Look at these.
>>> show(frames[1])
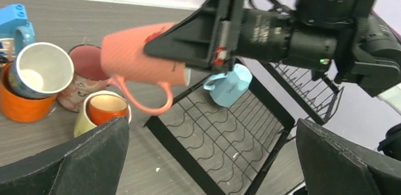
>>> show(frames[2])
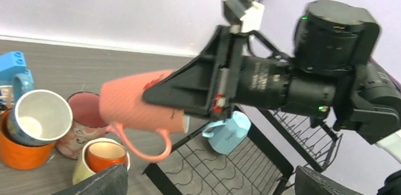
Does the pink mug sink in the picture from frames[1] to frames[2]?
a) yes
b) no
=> a
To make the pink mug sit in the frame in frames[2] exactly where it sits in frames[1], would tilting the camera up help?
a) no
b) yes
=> a
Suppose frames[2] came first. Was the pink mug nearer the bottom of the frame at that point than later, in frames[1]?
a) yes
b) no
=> a
